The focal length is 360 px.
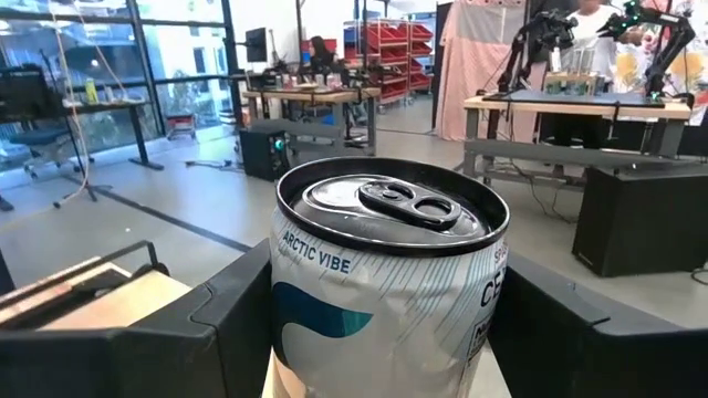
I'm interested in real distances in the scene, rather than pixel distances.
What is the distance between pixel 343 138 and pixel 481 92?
4.234 feet

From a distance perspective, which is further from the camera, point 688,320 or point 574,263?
point 574,263

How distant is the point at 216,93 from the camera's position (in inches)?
193.46

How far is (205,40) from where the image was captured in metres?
4.65

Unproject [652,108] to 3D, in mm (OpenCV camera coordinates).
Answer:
(1620, -469, 1915)

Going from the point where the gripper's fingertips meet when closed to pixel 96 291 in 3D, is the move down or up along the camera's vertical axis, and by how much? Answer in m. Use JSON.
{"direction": "down", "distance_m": 0.128}

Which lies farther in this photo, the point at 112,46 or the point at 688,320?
the point at 112,46

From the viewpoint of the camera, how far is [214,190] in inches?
132.21

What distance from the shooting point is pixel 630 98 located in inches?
84.85

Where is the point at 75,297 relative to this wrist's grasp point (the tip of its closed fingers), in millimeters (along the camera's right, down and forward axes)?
(-426, 135, 426)

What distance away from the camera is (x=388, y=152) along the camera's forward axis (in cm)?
416.8

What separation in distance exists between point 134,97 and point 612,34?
14.890ft

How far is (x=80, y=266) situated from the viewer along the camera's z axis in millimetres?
627

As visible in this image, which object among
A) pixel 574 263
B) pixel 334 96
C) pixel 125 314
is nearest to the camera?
pixel 125 314

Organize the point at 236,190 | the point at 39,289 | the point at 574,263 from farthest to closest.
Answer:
the point at 236,190 > the point at 574,263 > the point at 39,289

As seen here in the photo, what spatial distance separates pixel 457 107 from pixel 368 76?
1.55 meters

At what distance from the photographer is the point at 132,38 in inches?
162.29

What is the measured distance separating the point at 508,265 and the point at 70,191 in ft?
14.40

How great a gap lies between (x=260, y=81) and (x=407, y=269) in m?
3.79

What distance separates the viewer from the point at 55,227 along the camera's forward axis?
274.8cm

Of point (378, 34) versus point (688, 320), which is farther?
point (378, 34)

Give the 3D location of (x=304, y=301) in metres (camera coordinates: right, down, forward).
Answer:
(-0.010, 0.022, 0.073)

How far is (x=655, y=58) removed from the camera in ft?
7.27

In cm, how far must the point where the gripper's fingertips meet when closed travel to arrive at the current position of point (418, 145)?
438.4

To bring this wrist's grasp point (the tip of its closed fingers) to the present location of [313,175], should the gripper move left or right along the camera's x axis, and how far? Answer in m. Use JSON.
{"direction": "left", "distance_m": 0.021}

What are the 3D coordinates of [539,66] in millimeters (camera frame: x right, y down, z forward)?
(1432, -985, 2722)

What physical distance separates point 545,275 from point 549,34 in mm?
2695
